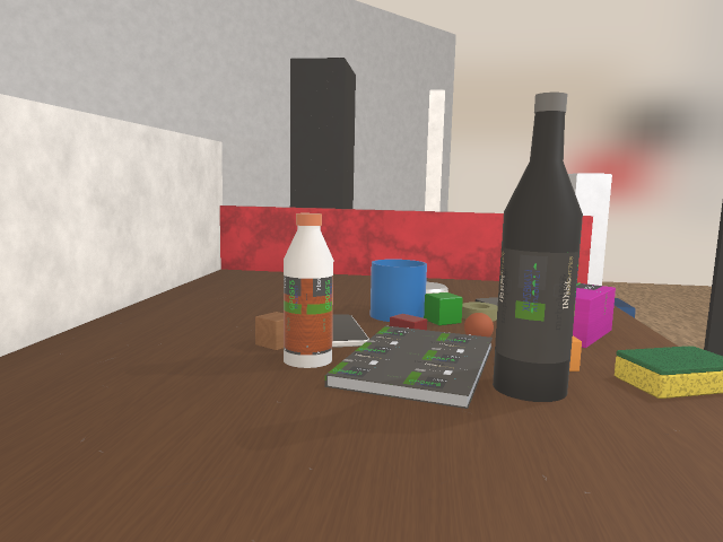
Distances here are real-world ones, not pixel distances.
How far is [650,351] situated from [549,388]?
15.9 cm

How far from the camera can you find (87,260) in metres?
0.797

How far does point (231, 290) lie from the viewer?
41.77 inches

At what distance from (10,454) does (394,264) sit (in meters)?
0.616

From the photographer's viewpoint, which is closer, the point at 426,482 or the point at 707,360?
the point at 426,482

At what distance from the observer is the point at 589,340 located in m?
0.735

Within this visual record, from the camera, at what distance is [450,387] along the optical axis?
536 mm

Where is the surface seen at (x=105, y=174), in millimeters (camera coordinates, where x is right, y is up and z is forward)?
(-392, 148, 833)

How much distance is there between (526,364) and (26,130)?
25.42 inches

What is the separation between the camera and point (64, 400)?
20.42 inches

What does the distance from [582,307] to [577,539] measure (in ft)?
1.453

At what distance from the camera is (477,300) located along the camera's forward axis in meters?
0.986

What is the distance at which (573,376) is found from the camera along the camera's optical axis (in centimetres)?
61.7

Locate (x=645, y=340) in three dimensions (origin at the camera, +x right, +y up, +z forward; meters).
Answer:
(0.405, -0.099, 0.775)

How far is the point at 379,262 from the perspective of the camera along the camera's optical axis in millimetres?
901

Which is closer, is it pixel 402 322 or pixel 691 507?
pixel 691 507

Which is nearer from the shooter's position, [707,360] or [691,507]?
[691,507]

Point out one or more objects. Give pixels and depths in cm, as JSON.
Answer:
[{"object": "bottle", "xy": [539, 268], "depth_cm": 52.1}, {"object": "ball", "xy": [479, 325], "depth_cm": 72.9}]
